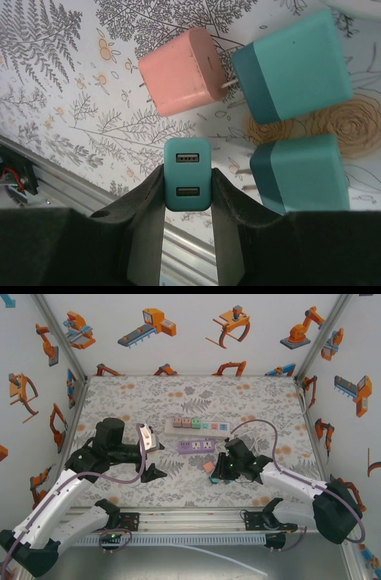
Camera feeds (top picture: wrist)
**Question:** Ignore everything else; how wide is the loose pink plug near 181,71? I need it in millimeters. Leave out the unit.
**Answer:** 48

**Question:** how far the teal plug near 187,172 from the loose pink plug near 181,71
I need it in millimeters. Leave out the unit.
**Answer:** 57

**Question:** how far away is the teal plug near 187,172 from the camera in this shot
I need it in millimeters. Leave out the unit.
**Answer:** 128

